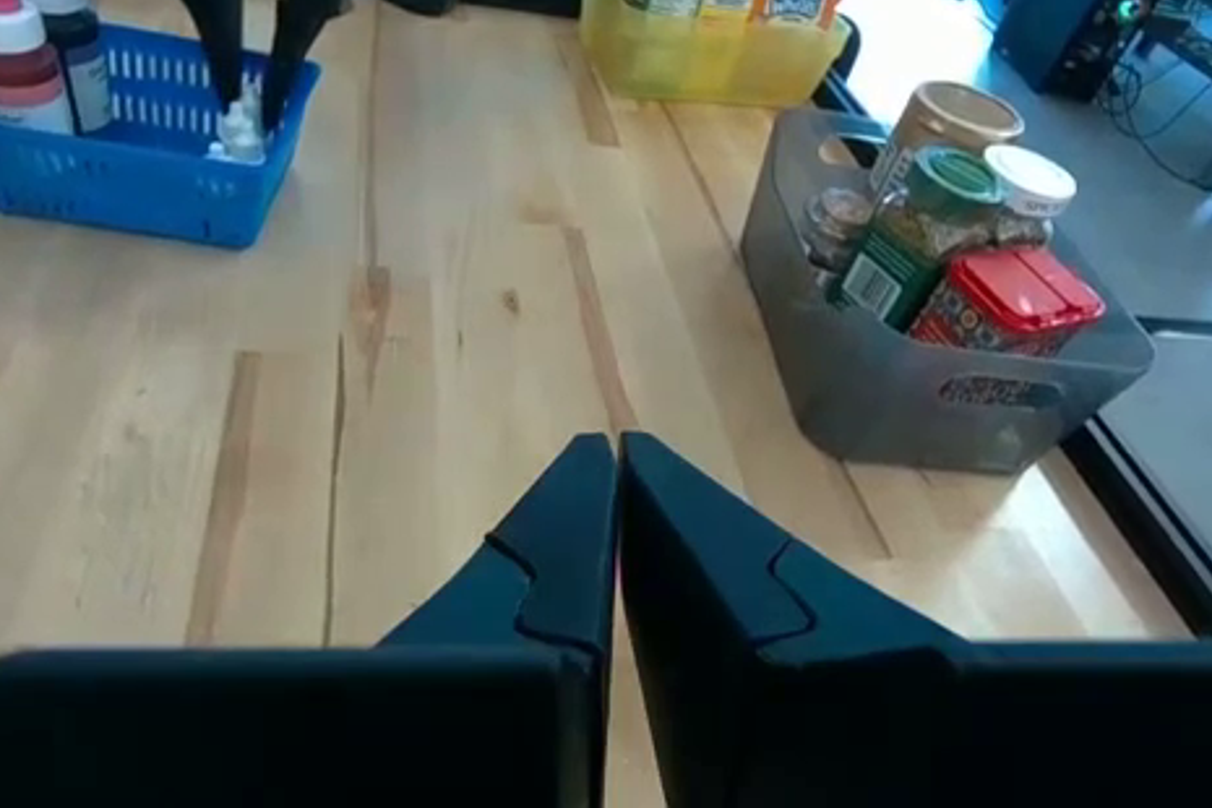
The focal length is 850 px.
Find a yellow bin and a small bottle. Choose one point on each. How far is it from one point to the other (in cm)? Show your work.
Yellow bin: pixel (668, 56), depth ~ 61.1 cm
Small bottle: pixel (14, 61), depth ~ 36.1 cm
Difference across the image ~ 32.6 cm
Depth difference = 61.1 - 36.1 = 25.0 cm
Straight-line distance = sqrt(difference across the image**2 + depth difference**2) = sqrt(32.6**2 + 25.0**2) = 41.1 cm
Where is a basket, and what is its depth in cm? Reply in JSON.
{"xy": [129, 178], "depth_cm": 38.4}
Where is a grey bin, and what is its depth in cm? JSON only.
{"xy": [871, 379], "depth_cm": 36.2}
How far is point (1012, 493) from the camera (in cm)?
40.2
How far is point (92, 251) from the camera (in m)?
0.403
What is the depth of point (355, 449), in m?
0.348
